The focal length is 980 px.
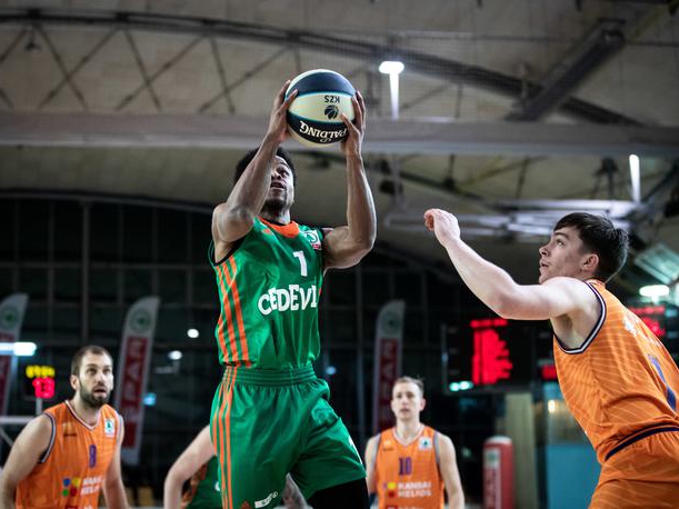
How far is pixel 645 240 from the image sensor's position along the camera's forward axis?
56.1ft

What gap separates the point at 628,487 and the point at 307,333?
1.40 m

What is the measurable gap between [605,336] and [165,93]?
1506cm

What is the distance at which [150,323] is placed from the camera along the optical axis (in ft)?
75.1

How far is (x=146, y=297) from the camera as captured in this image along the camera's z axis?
24854 mm

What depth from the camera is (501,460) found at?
19.1 metres

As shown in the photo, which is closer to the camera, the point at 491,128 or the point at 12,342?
the point at 491,128

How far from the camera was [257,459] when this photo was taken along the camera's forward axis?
12.5 ft

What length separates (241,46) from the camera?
53.5ft

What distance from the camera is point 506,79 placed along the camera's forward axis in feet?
51.1

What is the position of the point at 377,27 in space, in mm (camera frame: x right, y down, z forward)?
(560, -3368, 14463)

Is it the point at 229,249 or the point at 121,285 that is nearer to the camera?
the point at 229,249

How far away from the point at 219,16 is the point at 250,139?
2.74 metres

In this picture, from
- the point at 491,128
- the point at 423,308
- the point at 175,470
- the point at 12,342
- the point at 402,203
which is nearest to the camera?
the point at 175,470

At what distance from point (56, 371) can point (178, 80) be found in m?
9.69

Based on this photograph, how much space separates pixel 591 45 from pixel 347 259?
10438mm

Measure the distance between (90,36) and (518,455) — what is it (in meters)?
13.1

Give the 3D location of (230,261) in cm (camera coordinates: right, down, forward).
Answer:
(-46, 3, 409)

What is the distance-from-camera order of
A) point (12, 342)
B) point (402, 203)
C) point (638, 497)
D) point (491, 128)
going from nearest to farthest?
point (638, 497) → point (491, 128) → point (402, 203) → point (12, 342)

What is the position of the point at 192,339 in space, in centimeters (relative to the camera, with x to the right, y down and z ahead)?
(-380, 220, 2521)

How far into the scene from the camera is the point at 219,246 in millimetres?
4095

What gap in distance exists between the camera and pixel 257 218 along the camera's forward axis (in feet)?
13.9

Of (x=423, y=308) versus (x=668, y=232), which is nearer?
(x=668, y=232)
